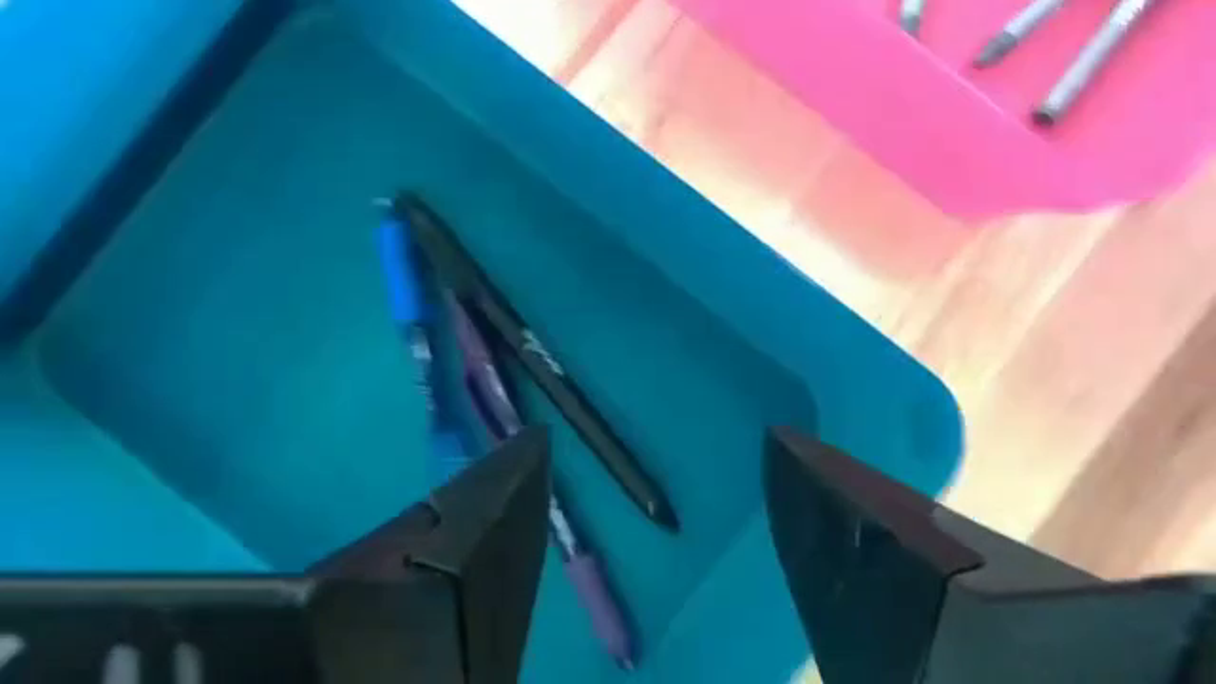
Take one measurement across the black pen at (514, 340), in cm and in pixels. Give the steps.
Actual size ≈ 14.8 cm
Edges: (398, 197), (667, 527)
Size in the image = √((667 − 398)² + (527 − 197)²) = 426 px
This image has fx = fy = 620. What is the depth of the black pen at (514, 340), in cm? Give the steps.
Distance from the camera = focal length × actual size ÷ size in the image = 620 × 14.8 ÷ 426 = 21.5 cm
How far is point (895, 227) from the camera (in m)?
0.217
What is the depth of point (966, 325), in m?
0.216
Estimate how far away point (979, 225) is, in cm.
21.6
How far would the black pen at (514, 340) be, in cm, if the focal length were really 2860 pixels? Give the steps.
Distance from the camera = focal length × actual size ÷ size in the image = 2860 × 14.8 ÷ 426 = 99.4 cm
